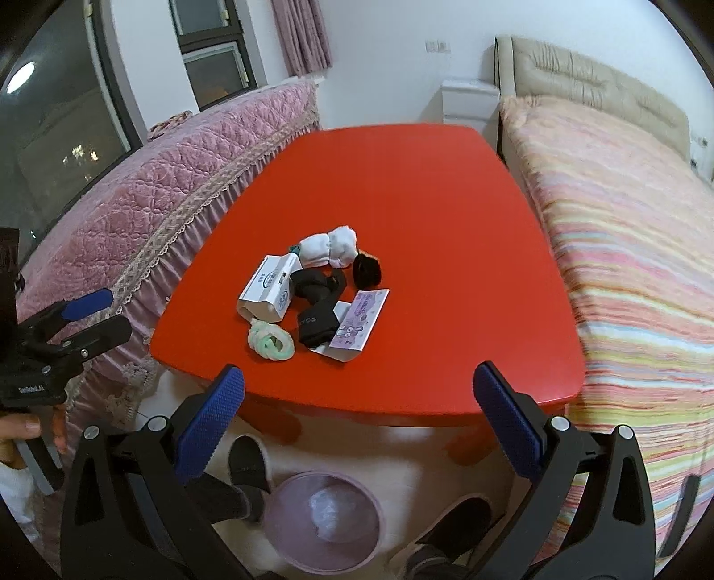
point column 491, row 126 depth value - 127.2 cm
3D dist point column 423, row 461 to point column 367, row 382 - 47.8 cm
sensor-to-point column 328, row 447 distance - 60.1 cm
